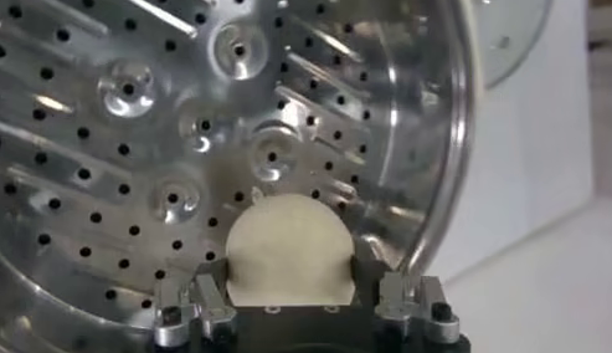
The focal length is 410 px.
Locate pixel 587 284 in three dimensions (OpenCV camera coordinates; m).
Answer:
(0.349, 0.133, 0.534)

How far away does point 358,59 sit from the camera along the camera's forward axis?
29.2 centimetres

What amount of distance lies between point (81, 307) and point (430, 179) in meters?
0.24

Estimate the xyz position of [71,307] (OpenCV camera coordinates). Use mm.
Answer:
(-146, 81, 242)

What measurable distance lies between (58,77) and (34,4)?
1.53 inches

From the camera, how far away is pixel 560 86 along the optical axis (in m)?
0.59

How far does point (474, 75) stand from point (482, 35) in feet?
1.04

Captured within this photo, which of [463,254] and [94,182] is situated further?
[463,254]

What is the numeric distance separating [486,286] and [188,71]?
497 millimetres

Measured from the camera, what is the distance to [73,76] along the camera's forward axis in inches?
8.71

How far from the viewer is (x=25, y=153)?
220 millimetres

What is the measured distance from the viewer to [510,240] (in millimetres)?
619

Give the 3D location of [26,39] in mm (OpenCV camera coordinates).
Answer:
(-150, -74, 206)

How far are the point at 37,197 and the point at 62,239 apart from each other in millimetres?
30

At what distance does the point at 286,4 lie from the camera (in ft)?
0.86

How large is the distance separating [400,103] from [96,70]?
0.661ft

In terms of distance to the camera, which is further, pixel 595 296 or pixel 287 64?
pixel 595 296

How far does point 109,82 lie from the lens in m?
0.23

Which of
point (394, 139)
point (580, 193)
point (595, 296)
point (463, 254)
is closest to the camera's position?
point (394, 139)

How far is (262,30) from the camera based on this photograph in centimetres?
25.9

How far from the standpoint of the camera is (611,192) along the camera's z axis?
2.294ft

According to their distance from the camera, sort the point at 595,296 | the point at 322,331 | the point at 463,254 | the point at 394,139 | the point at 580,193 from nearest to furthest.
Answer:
the point at 322,331, the point at 394,139, the point at 595,296, the point at 463,254, the point at 580,193

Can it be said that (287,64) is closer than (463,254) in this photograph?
Yes
